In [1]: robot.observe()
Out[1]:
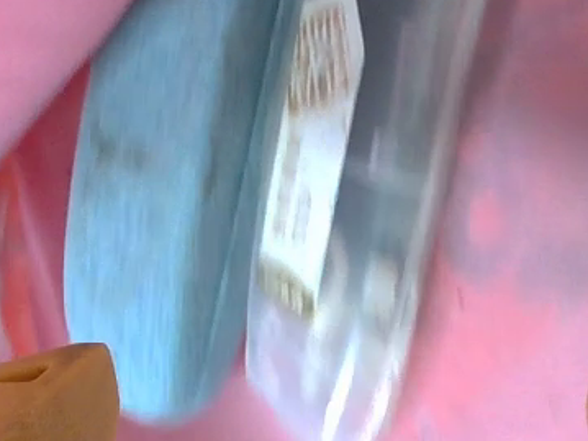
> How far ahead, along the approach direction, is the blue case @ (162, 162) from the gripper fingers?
6.9cm.
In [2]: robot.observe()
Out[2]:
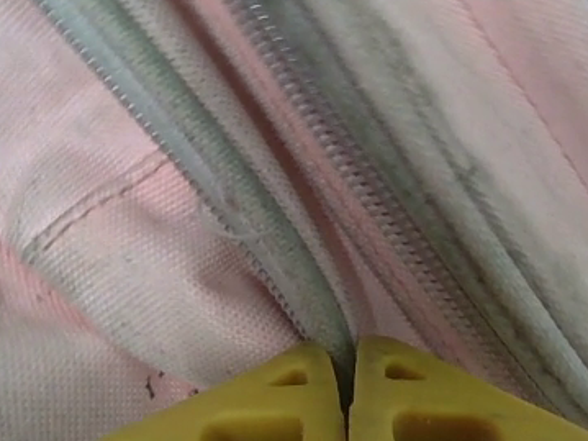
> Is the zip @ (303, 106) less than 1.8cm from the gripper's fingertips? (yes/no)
No.
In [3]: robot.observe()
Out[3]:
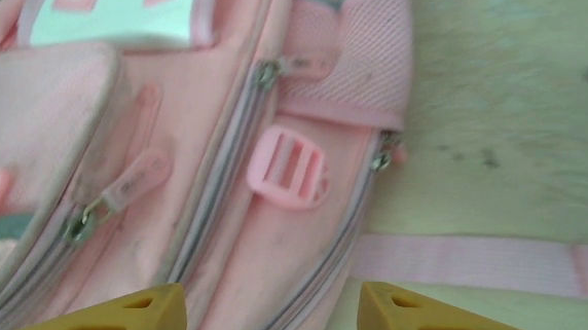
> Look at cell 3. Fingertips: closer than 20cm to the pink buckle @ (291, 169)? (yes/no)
Yes.
